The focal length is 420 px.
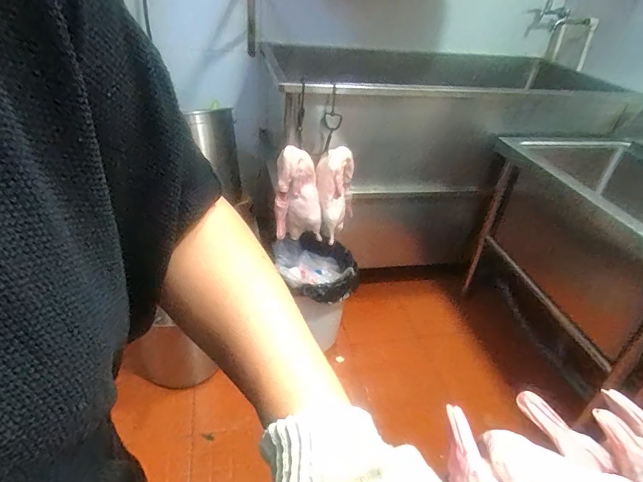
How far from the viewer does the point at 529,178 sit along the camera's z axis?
1.452 m

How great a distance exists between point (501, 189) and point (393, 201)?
39.3 cm

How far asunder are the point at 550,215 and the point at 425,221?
0.453 m

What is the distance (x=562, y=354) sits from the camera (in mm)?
1492

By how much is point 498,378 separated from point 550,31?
152.5 cm

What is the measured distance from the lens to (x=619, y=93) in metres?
1.442

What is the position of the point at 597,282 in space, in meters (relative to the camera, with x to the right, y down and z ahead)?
(0.915, 0.136, 1.412)

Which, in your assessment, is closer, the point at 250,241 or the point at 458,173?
the point at 250,241

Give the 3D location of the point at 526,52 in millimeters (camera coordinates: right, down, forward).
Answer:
(1069, -980, 2201)

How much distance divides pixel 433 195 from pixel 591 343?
734 mm

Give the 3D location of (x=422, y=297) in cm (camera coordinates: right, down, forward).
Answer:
(44.1, 24.5, 185.3)

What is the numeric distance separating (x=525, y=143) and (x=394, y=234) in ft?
2.065

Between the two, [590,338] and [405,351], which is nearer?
[590,338]

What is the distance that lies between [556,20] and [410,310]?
1346 millimetres

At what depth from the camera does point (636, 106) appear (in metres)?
1.473

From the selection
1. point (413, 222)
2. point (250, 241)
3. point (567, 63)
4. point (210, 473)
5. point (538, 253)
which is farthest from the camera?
point (567, 63)

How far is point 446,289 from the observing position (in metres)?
1.830

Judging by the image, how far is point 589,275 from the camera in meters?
1.442

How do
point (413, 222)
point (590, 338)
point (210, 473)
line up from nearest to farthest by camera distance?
point (210, 473) < point (590, 338) < point (413, 222)

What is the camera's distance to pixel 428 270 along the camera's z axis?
1884mm

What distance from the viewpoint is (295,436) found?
0.219m

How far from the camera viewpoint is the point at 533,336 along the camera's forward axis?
5.207 ft

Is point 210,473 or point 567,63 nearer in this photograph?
point 210,473
